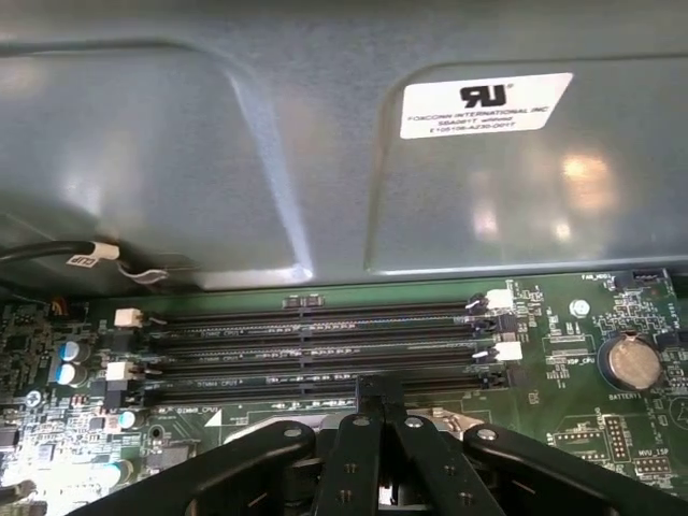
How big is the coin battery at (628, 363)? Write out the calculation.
Real size ≈ 2.3 cm
Edge pixels: (609, 383), (649, 343)
Size in pixels = √((649 − 609)² + (383 − 343)²) = 57 px
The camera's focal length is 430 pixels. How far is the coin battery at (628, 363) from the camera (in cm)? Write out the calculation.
Distance from the camera = focal length × real size / size in pixels = 430 × 2.3 / 57 = 17.4 cm
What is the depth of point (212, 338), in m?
0.178
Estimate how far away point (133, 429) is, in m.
0.167
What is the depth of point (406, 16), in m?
0.061
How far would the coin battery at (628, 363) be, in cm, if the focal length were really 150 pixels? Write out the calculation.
Distance from the camera = focal length × real size / size in pixels = 150 × 2.3 / 57 = 6.1 cm
